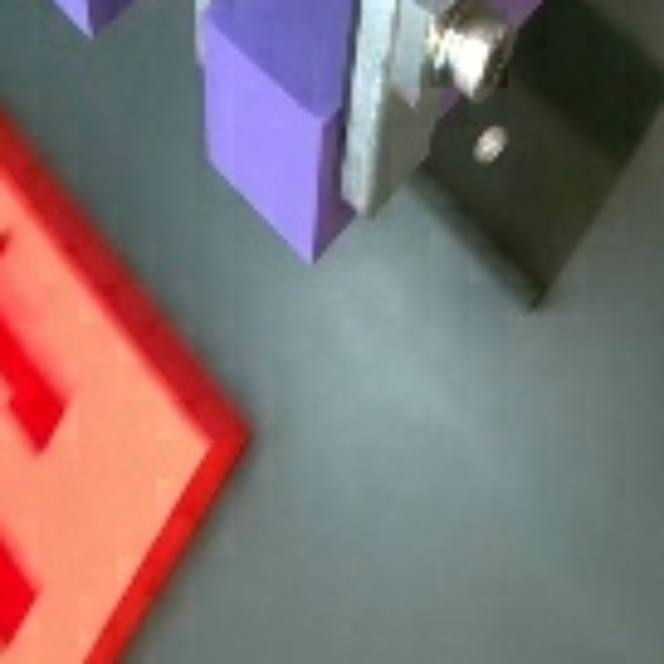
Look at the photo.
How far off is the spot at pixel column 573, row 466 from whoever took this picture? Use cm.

34.2 centimetres

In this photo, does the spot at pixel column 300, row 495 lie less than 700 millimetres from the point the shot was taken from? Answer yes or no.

yes

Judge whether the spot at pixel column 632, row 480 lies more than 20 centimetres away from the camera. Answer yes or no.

yes

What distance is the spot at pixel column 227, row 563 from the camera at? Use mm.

386 millimetres

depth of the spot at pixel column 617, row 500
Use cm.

33.7 centimetres

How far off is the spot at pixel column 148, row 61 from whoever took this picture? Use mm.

398 millimetres

